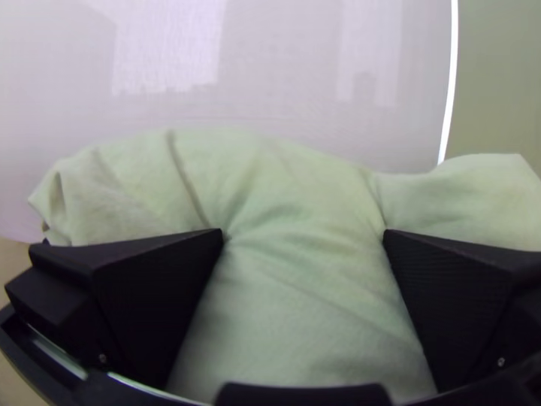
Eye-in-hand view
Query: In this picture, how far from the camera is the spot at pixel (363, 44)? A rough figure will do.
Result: Around 0.39 m.
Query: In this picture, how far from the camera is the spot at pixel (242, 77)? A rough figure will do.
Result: Around 0.39 m.
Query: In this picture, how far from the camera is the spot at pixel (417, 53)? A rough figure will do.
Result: Around 0.41 m.
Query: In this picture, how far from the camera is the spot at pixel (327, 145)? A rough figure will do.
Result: Around 0.47 m.
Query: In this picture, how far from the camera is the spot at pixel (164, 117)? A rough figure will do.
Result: Around 0.40 m.
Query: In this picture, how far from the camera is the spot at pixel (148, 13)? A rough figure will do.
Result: Around 0.31 m.
